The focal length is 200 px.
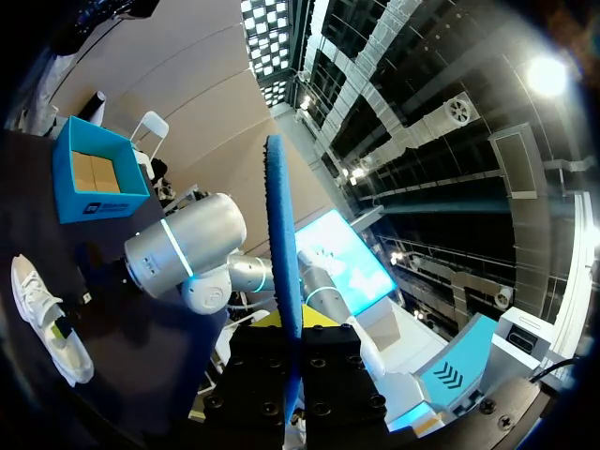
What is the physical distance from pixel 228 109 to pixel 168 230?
2532mm

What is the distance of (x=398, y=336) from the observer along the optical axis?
2341 millimetres

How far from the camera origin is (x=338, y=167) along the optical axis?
840.7cm

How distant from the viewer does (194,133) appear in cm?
211.2

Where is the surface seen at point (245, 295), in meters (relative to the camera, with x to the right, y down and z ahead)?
(-0.497, 0.621, 1.750)

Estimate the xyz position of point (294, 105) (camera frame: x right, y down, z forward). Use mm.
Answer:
(-158, -6159, 8449)

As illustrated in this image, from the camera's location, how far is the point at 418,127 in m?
3.714

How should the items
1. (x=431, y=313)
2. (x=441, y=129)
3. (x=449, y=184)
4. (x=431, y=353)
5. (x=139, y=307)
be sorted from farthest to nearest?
1. (x=431, y=313)
2. (x=449, y=184)
3. (x=441, y=129)
4. (x=431, y=353)
5. (x=139, y=307)

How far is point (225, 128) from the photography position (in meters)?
2.293

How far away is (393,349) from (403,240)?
626.6 centimetres

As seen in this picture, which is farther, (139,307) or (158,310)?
(158,310)

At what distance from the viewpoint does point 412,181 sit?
19.279 feet

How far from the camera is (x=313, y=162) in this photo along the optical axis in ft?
28.974

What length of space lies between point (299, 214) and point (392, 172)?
18.796ft

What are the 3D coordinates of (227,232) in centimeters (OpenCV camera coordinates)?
(-10.2, 0.3, 27.3)

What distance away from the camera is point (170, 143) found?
2.023m

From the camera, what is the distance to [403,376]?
14.74 inches

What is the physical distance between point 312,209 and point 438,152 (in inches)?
180.56

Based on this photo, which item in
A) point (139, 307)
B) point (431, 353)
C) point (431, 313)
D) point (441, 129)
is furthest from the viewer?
point (431, 313)

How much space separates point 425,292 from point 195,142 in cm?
938.8

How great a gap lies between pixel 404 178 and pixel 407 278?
4.834 metres

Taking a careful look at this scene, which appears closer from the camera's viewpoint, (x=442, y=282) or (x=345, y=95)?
(x=345, y=95)

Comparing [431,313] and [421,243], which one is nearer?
[421,243]
